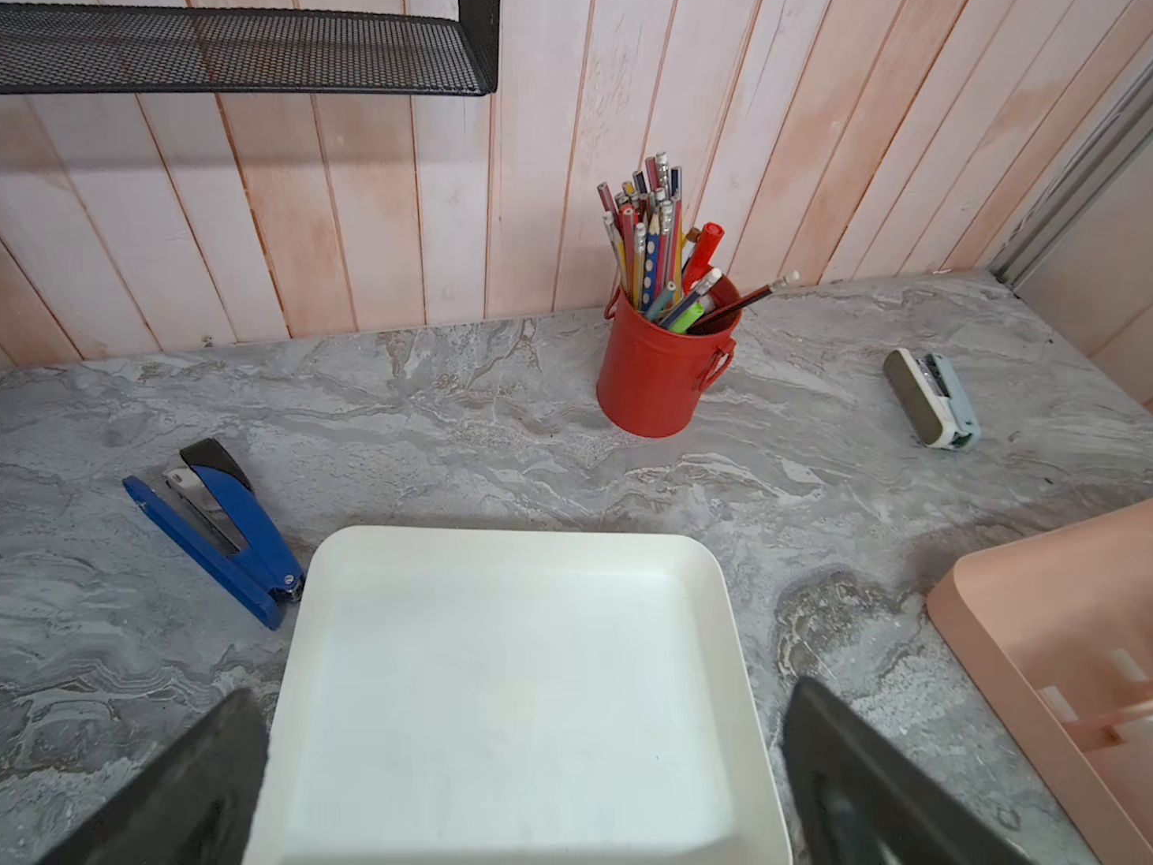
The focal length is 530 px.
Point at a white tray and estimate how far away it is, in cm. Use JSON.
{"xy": [513, 712], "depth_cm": 32.0}
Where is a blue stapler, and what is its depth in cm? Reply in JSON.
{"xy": [218, 524], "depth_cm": 36.1}
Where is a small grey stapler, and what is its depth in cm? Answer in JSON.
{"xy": [923, 377], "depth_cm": 49.1}
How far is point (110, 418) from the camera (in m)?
0.435
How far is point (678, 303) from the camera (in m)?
0.356
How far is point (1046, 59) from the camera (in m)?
0.509
